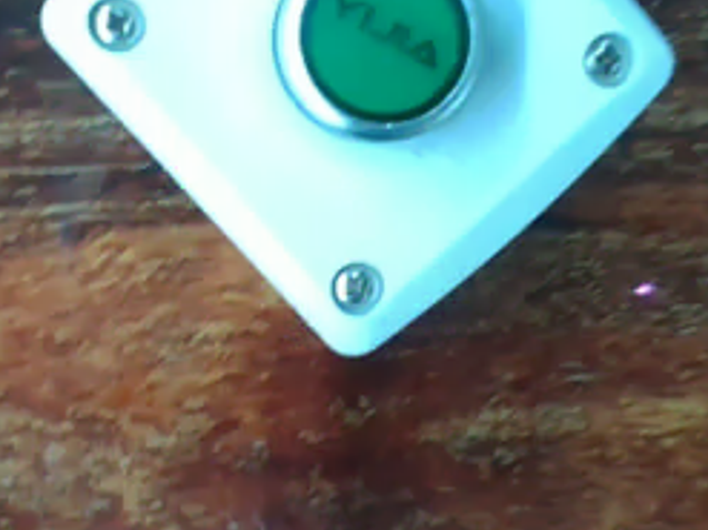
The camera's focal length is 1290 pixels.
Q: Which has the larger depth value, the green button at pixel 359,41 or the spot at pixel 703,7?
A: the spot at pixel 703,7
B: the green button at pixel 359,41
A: A
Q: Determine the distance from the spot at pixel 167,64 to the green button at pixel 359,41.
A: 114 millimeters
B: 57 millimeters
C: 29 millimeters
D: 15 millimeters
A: C
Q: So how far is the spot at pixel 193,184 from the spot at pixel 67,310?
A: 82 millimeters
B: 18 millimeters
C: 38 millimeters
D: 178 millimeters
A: A
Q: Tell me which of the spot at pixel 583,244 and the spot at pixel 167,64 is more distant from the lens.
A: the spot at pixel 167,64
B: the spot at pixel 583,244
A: B
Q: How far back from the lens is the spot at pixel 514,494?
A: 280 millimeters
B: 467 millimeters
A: A
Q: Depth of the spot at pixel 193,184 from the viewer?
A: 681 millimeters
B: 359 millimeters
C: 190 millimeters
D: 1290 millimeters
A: C
